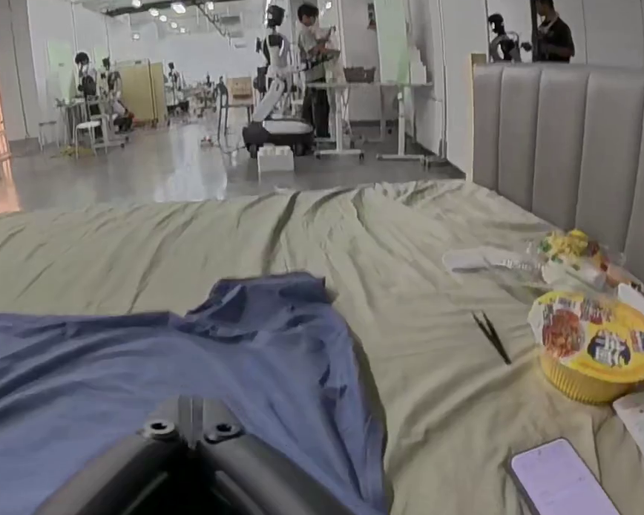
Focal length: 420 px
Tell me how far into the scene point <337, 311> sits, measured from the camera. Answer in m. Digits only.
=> 0.587
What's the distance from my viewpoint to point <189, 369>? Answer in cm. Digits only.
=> 46.2
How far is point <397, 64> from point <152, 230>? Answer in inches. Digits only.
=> 144.7
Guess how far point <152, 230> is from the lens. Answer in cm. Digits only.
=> 89.2
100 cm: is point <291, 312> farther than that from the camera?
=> No
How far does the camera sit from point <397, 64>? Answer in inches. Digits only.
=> 152.7
